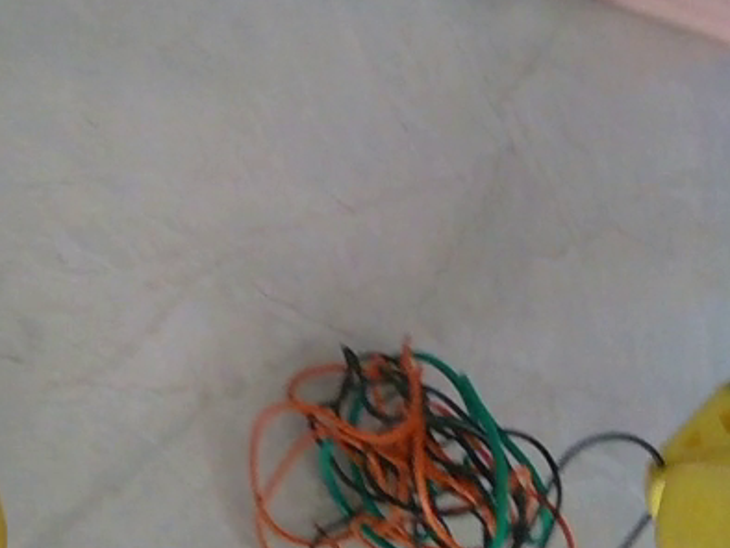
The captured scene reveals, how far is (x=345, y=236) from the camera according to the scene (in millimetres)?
243

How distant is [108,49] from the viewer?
187 millimetres

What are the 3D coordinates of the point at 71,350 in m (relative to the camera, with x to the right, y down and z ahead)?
(-0.074, 0.019, 0.181)

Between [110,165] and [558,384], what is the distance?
216 mm

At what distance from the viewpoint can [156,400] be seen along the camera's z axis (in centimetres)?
19.6

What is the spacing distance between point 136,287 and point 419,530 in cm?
11.4

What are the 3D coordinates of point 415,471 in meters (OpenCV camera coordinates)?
(0.015, 0.058, 0.219)

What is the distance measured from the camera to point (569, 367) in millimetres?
329

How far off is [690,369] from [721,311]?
53mm

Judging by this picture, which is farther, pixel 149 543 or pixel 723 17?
pixel 723 17

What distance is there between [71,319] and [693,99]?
37.6 centimetres

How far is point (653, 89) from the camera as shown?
39.1 centimetres

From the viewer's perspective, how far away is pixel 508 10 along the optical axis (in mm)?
307

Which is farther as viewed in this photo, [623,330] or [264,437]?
[623,330]

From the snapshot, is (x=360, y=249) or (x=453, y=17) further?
(x=453, y=17)

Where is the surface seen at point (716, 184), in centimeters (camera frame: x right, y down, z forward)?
(20.8, -5.4, 43.9)

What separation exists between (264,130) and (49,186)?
0.227ft

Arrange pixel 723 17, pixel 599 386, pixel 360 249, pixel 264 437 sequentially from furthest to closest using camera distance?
pixel 723 17
pixel 599 386
pixel 360 249
pixel 264 437

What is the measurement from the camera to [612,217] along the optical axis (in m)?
0.36

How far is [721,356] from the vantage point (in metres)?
0.43

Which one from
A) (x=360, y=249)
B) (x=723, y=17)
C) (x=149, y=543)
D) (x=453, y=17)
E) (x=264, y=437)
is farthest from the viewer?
(x=723, y=17)

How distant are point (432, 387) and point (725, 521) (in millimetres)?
179

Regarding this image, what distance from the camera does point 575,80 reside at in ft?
1.11
